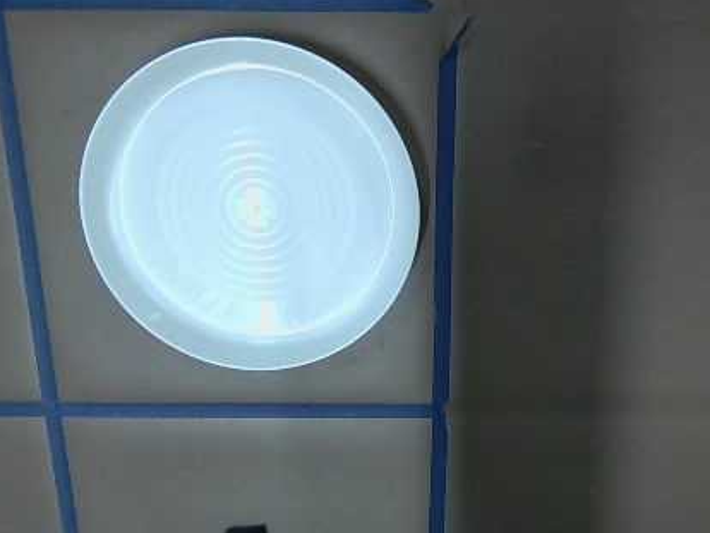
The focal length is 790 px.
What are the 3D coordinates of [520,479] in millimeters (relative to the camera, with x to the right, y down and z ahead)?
(103, 133, 484)

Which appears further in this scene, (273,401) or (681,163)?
(273,401)

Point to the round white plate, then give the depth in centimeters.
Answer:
(251, 203), 44.7 centimeters

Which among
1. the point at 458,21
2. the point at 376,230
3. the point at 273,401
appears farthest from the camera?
the point at 273,401

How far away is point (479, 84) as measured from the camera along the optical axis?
421mm

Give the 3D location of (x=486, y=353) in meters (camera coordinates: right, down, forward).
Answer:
(0.077, 0.052, 0.463)

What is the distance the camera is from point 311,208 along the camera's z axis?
44.5 cm

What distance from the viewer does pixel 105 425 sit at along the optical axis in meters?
0.50

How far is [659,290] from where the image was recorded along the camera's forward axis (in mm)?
442

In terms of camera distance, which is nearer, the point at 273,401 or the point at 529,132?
the point at 529,132

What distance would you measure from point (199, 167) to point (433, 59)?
0.456 feet

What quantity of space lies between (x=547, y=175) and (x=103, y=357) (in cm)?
28.0

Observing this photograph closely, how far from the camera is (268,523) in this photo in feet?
1.67

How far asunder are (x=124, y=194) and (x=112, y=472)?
17.9cm

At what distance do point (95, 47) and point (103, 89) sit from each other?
0.072ft

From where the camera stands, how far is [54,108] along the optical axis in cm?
44.7

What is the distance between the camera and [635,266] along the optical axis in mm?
440

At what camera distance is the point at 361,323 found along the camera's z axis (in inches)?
17.88
